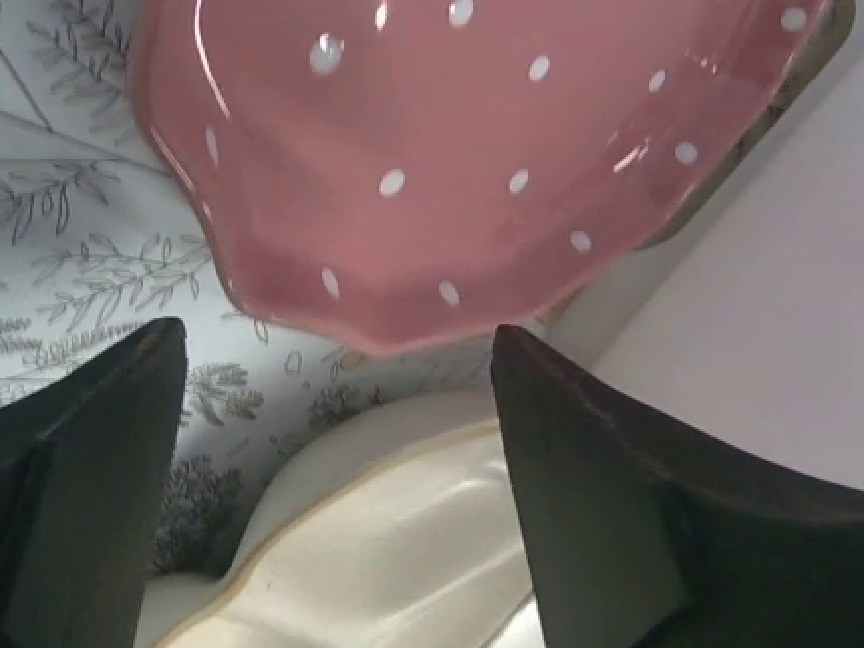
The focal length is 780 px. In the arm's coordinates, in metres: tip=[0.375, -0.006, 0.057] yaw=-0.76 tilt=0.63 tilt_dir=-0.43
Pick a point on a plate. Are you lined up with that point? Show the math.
Plate: at (414, 118)
Going straight down, the gripper lands at: (282, 281)
Offset right in the picture ≈ 0.039 m
Offset up in the picture ≈ 0.022 m
Picture right, in the arm's axes = (cos(yaw), sin(yaw)) = (cos(-0.76), sin(-0.76)) = (0.725, -0.689)
Picture up, in the arm's axes = (-sin(yaw), cos(yaw)) = (0.689, 0.725)
Move = offset right × picture right + offset up × picture up = 0.039 × (0.725, -0.689) + 0.022 × (0.689, 0.725) = (0.043, -0.011) m
New position = tip + move = (0.375, -0.006) + (0.043, -0.011) = (0.418, -0.017) m
Length of the move = √(0.043² + (-0.011)²) = 0.044 m
Lined up (within 0.02 m)? 0.044 ≥ 0.02, so no
